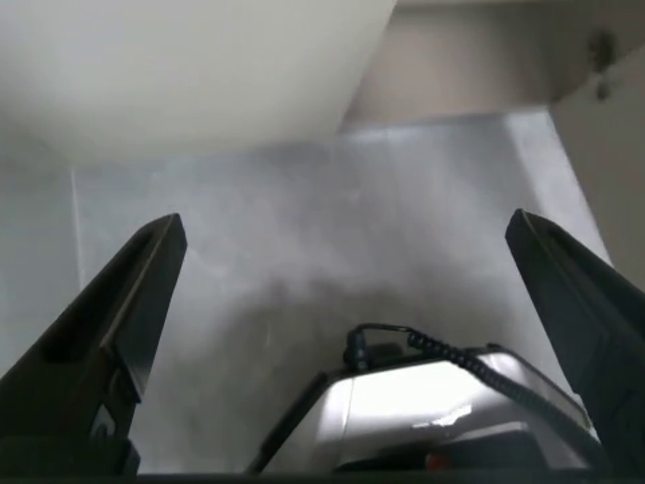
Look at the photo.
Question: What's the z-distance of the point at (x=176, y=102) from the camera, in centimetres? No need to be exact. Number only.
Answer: 49

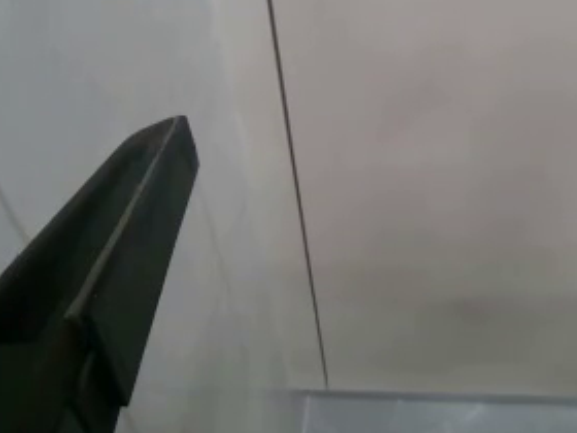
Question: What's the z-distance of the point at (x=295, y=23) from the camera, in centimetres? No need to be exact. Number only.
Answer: 50

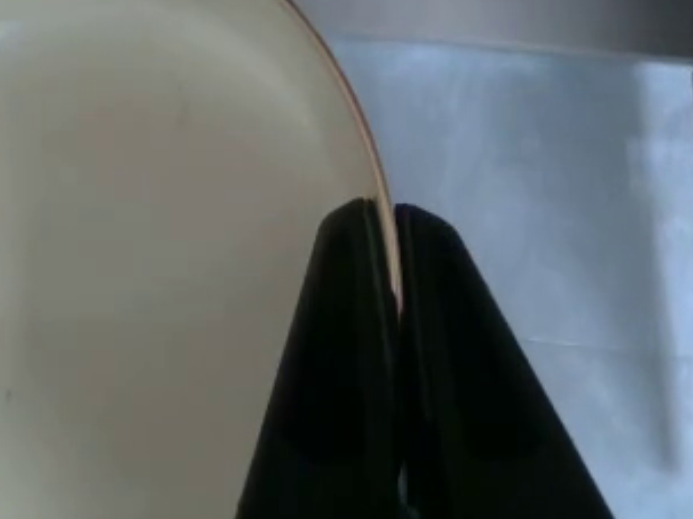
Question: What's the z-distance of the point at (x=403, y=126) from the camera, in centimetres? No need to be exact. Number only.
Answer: 72

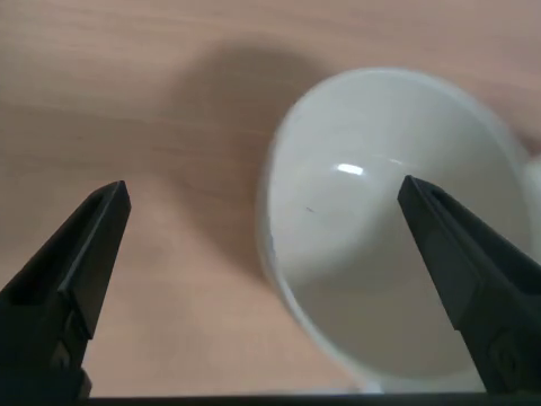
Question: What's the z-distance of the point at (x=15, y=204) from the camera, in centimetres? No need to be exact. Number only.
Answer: 18

